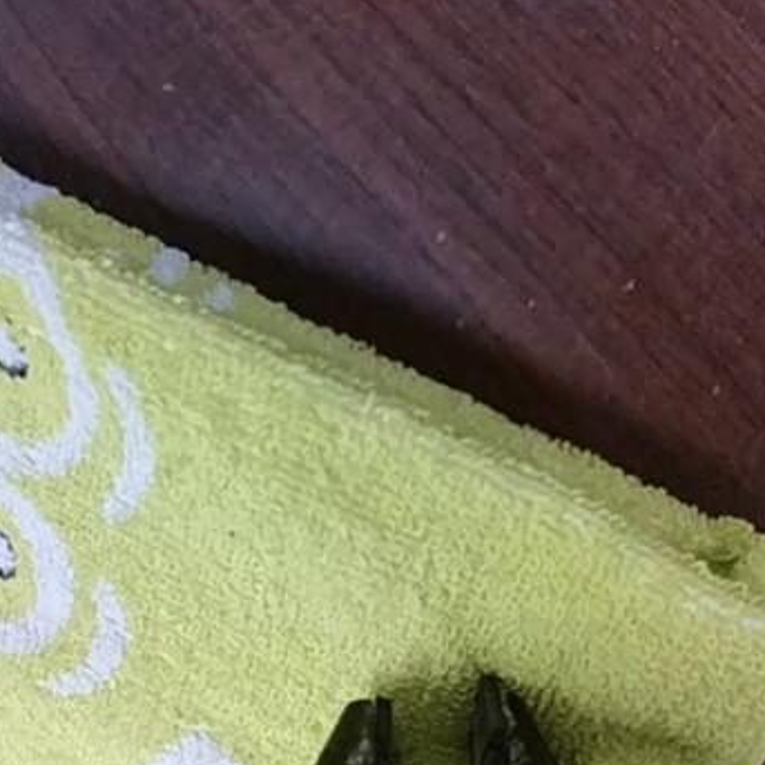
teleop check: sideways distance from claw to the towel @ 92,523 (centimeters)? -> left 4.7
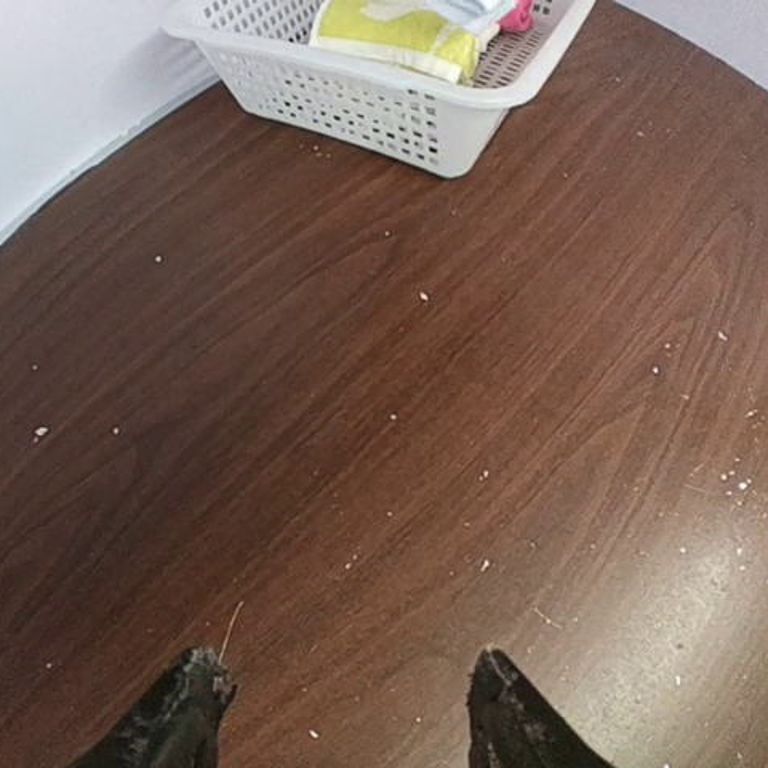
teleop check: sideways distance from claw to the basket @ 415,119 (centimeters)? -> right 4.5
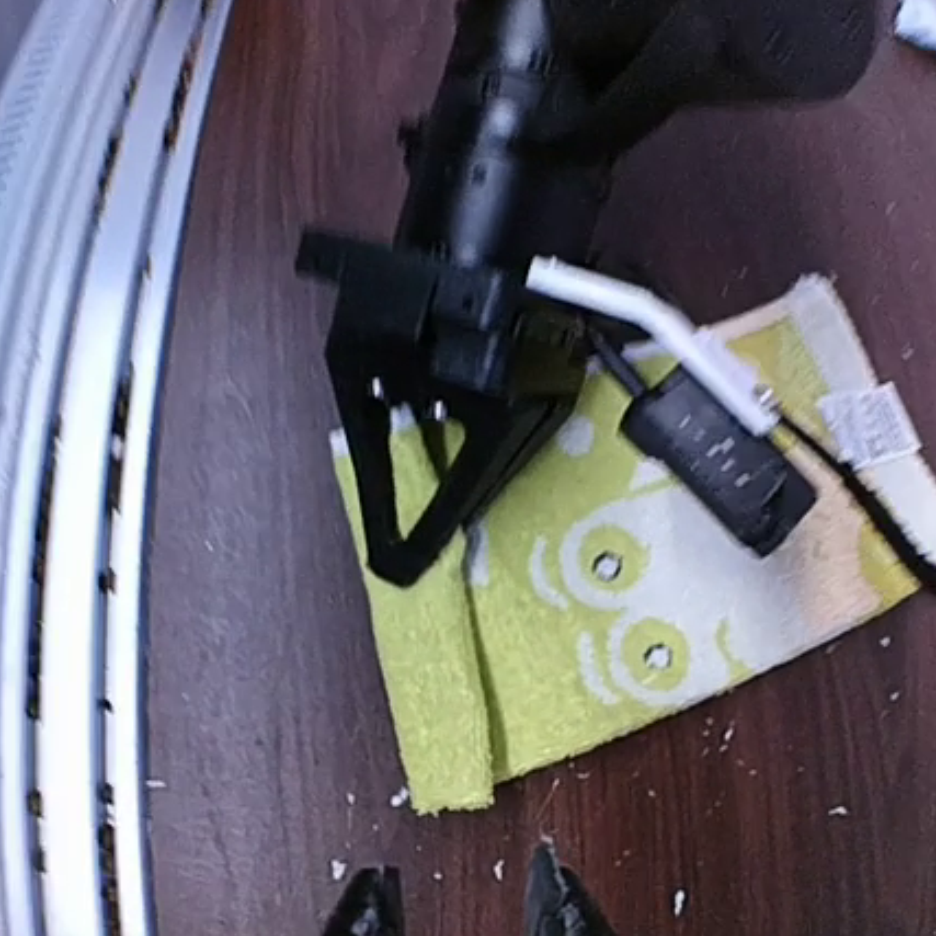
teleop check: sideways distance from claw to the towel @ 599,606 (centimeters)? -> right 4.4
